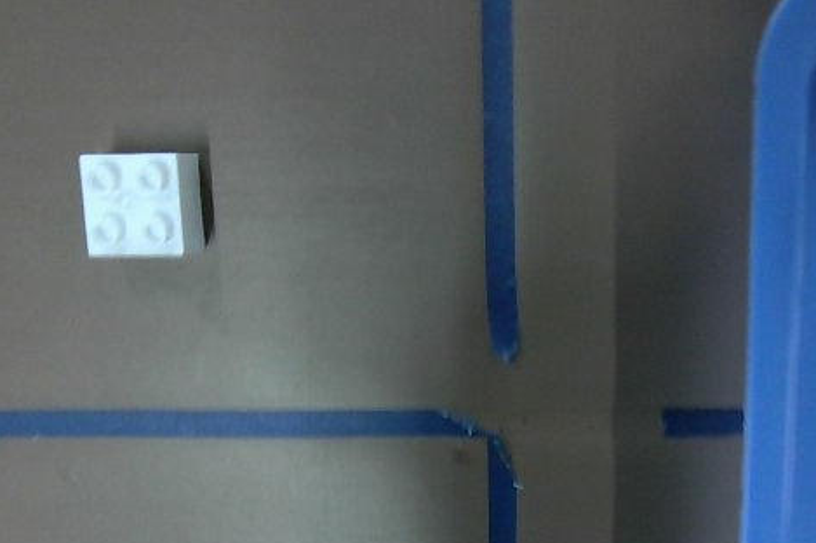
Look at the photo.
To fit around the small white block, the fingers should spread 0.036 meters.
The depth at the small white block is 0.256 meters.
